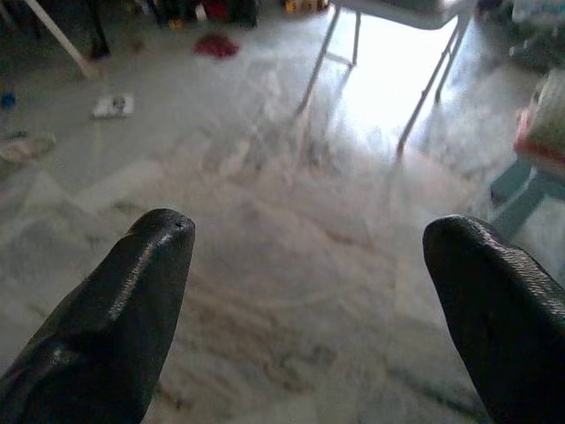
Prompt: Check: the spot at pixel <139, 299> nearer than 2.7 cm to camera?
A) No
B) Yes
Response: A

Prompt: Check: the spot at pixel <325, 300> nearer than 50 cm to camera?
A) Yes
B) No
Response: B

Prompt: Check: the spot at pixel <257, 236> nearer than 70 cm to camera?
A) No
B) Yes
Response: A

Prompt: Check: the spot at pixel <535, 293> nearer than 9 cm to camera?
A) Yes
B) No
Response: A

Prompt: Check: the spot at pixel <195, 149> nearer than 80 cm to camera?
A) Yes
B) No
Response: B

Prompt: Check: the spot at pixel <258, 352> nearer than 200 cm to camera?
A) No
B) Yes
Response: B

